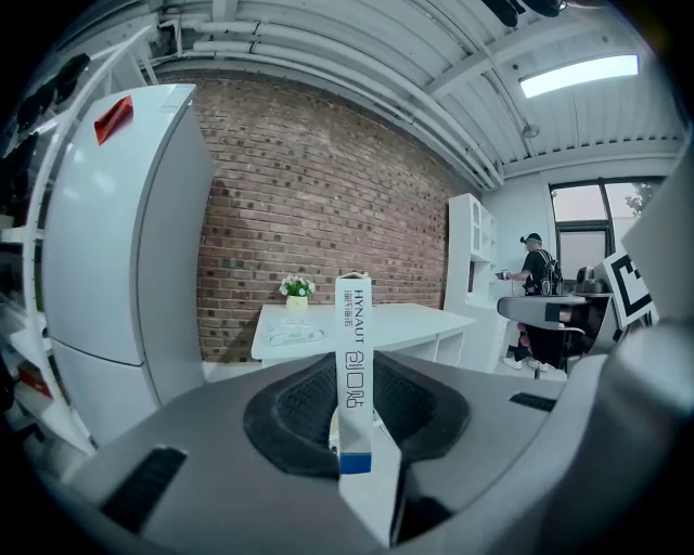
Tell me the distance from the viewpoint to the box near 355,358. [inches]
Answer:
4 inches.
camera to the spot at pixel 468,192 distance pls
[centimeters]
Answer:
191 centimeters.
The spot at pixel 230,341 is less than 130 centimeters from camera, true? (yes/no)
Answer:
Yes.
